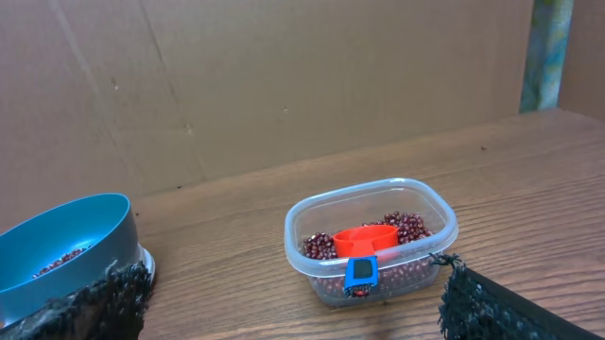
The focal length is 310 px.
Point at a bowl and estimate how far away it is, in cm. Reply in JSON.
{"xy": [333, 212], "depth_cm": 35.4}
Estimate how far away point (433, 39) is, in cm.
55.5
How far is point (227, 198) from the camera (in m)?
0.554
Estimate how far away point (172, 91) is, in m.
0.563
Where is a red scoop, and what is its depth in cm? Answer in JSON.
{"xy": [360, 241], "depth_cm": 27.7}
